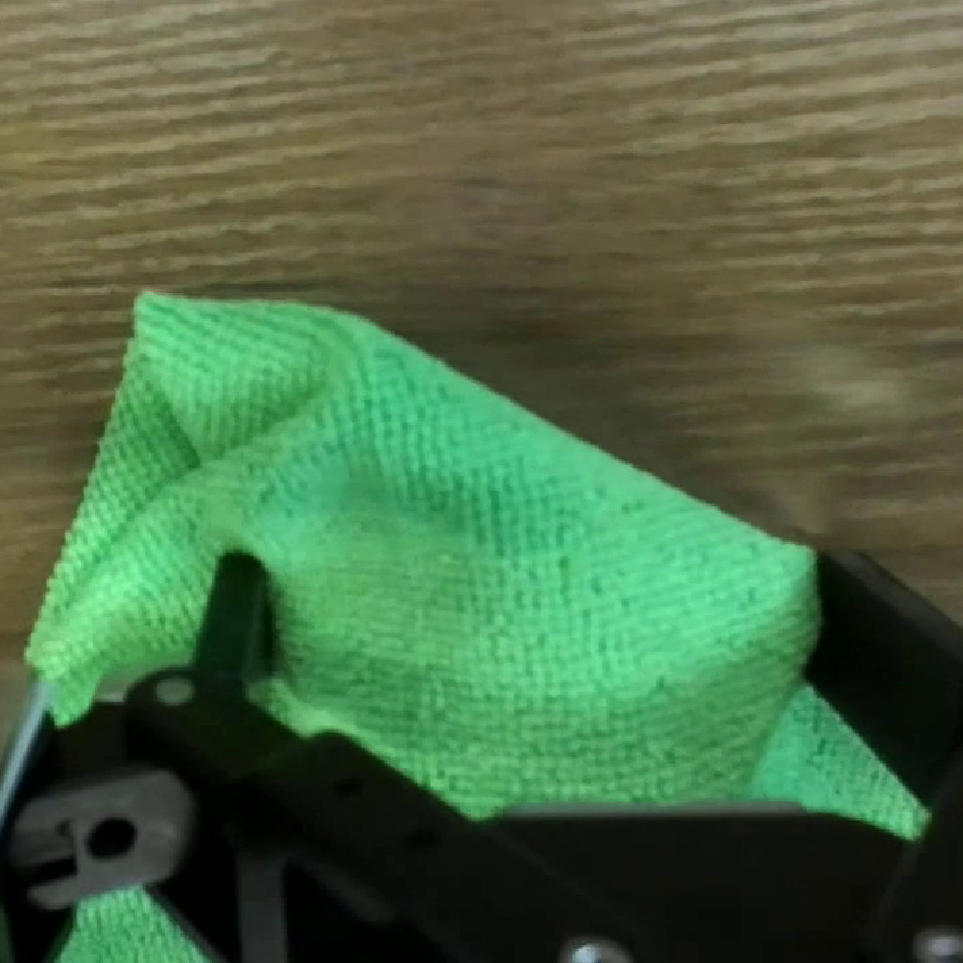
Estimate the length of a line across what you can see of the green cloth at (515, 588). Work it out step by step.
Real size ≈ 11.2 cm
Edge pixels: (88, 491), (807, 655)
Size in the image = √((807 - 88)² + (655 - 491)²) = 737 px
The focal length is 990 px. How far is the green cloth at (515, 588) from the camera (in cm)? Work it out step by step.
Depth = focal length · real size / size in the image = 990 · 11.2 / 737 = 15.0 cm
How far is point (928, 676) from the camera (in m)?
0.128
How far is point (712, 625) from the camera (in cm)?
14.2
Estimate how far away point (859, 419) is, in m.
0.155
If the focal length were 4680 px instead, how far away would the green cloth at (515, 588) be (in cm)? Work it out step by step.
Depth = focal length · real size / size in the image = 4680 · 11.2 / 737 = 71.1 cm
